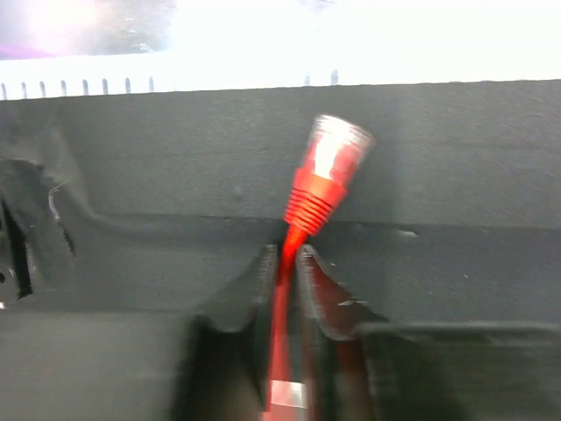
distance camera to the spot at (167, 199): 155 millimeters
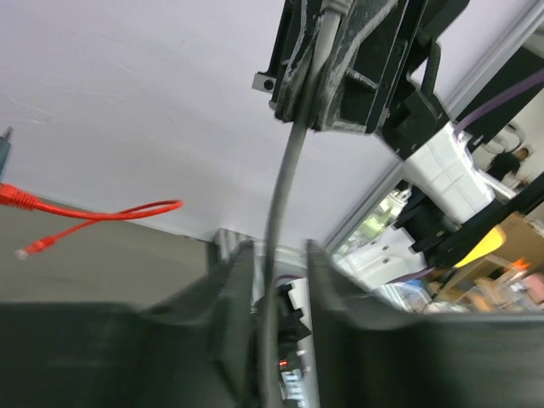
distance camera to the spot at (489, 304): 2419 millimeters
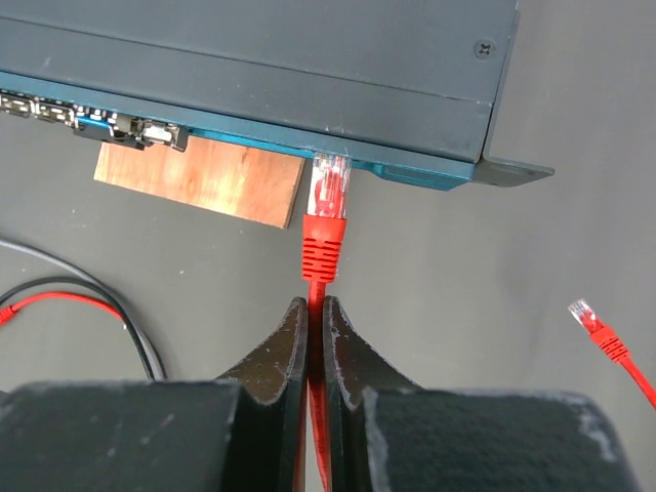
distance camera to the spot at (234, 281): 428 millimeters
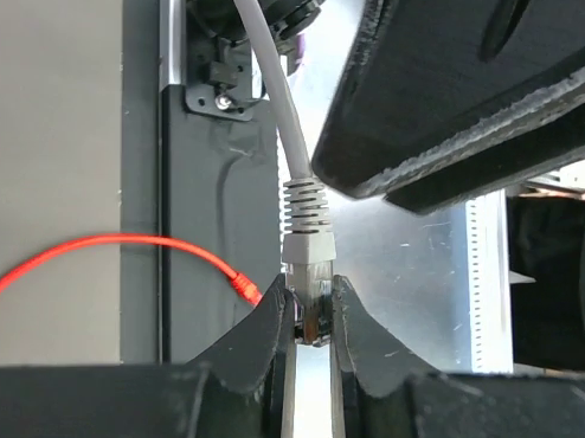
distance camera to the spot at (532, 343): 865 millimeters
